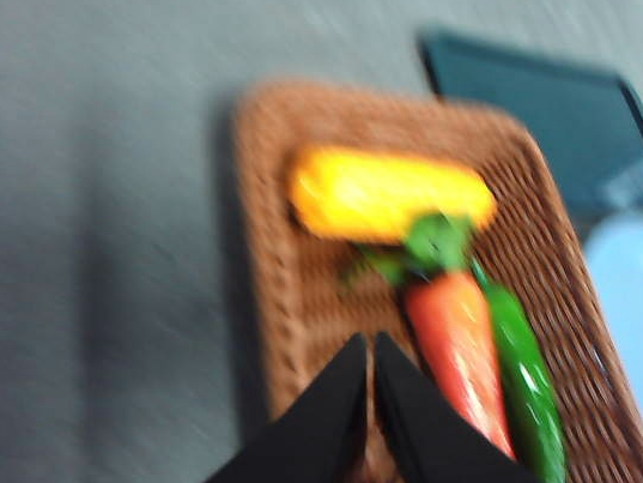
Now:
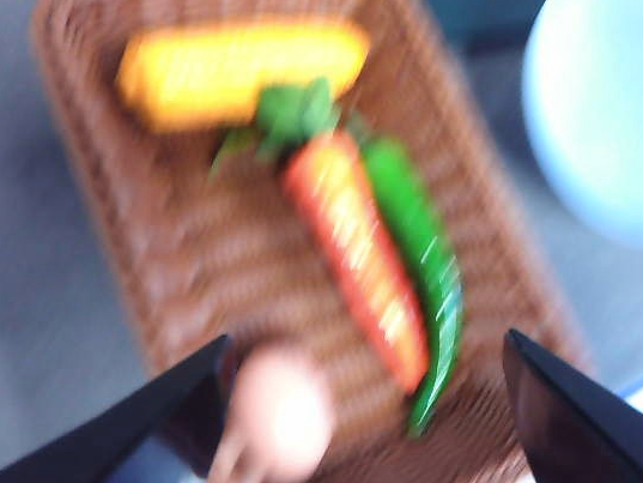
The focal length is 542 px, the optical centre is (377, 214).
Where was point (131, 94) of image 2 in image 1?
[305, 195]
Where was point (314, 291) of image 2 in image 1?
hidden
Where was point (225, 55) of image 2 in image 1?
[390, 178]
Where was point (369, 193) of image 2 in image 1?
[490, 336]
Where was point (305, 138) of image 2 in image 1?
[439, 271]
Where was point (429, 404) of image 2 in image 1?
out of view
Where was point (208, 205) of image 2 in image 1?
[329, 317]
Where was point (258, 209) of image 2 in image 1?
[372, 330]
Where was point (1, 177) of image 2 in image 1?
[139, 247]
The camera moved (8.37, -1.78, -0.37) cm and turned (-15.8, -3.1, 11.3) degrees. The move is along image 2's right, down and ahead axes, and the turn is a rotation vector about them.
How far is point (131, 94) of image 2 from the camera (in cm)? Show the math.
Match in image 1: (305, 195)
Lens distortion: small
With the camera's turn undone = (305, 195) rotated by (15.8, 3.1, -11.3) degrees = (314, 54)
Disparity in x = 314 − 131 = 183 px
Pixels from centre = 314 − 377 = -63 px
Depth = (focal length × move right − pixels from centre × move ahead) / disparity = (542 × 8.37 − (-63) × (-0.37)) / 183 = (4536.54 − 23.31) / 183 = 4513.23 / 183 = 24.7 cm
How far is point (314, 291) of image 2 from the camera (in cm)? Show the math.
Match in image 1: hidden, so can't triangulate
Depth by eye ≈ 29.9 cm
